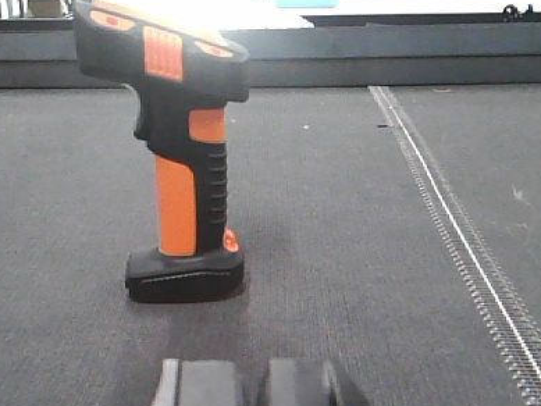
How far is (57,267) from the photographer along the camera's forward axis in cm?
47.5

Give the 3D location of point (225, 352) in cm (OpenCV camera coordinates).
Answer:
(-2.5, 8.3, 37.6)

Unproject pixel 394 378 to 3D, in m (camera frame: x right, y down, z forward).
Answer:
(0.063, 0.091, 0.354)

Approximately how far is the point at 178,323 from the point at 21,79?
0.708m

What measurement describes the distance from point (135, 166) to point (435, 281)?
1.102 feet

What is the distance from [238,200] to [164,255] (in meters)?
0.163

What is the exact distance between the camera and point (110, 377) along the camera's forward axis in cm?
35.6

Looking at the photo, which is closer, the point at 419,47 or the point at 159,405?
the point at 159,405

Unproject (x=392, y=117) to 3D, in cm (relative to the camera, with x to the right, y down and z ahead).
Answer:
(14.5, -10.2, 83.3)

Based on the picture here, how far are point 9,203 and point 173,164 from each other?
0.239 metres

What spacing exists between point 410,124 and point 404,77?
0.648 feet

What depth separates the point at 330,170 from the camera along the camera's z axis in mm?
666

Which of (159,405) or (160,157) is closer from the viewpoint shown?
(159,405)

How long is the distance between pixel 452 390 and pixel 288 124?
50.4 cm

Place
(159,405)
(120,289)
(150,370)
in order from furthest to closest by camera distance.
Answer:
(120,289) → (150,370) → (159,405)

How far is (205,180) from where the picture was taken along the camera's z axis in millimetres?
418

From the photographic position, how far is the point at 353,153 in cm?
71.0

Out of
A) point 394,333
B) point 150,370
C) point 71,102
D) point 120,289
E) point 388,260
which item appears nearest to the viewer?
point 150,370

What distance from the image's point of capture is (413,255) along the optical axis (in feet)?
1.624

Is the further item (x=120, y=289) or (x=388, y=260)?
(x=388, y=260)

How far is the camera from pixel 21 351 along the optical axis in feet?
1.244

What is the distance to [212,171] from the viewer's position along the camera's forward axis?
0.417 metres

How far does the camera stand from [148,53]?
14.44 inches
